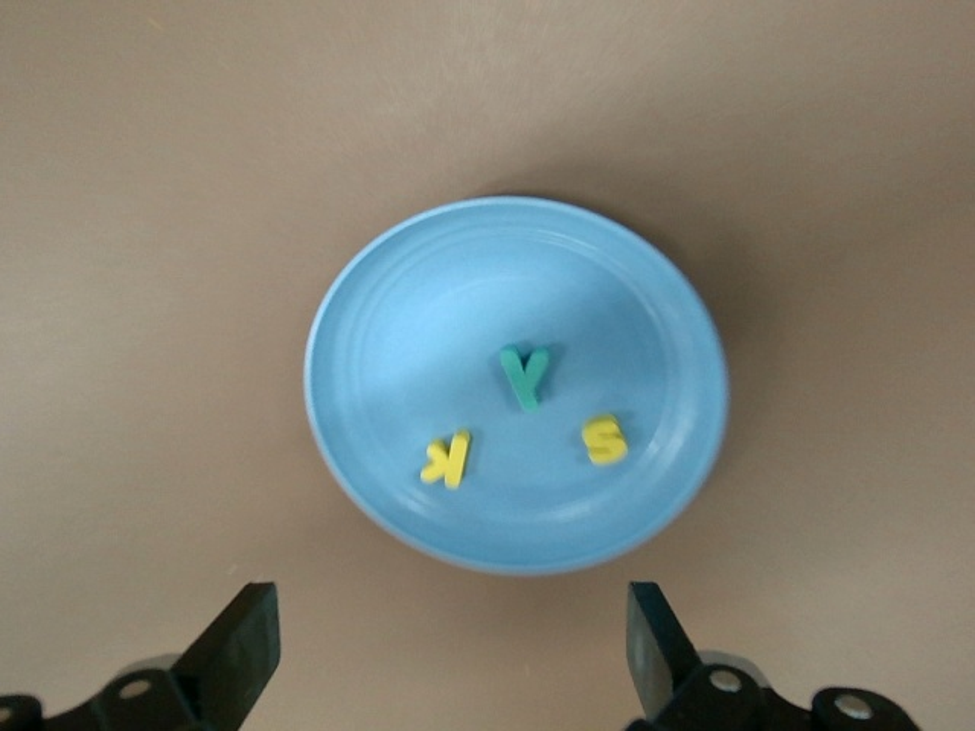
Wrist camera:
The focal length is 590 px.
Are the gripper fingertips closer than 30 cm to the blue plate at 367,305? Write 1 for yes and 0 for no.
1

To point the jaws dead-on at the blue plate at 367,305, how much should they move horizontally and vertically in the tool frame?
4.9 cm left, 8.3 cm up

